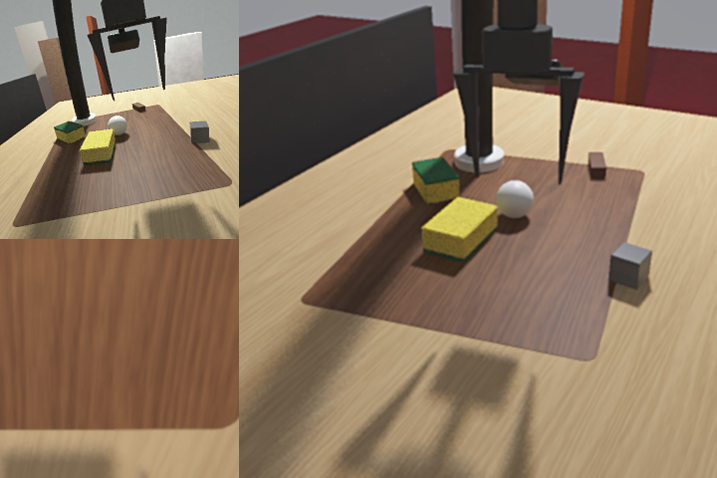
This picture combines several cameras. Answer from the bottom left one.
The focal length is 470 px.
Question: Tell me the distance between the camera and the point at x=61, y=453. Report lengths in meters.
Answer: 0.318

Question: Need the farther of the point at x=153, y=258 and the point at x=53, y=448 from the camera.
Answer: point at x=53, y=448

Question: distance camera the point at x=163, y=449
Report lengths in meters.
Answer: 0.327

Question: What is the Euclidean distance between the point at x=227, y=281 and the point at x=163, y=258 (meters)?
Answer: 0.039

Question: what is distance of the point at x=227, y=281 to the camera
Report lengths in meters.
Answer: 0.266

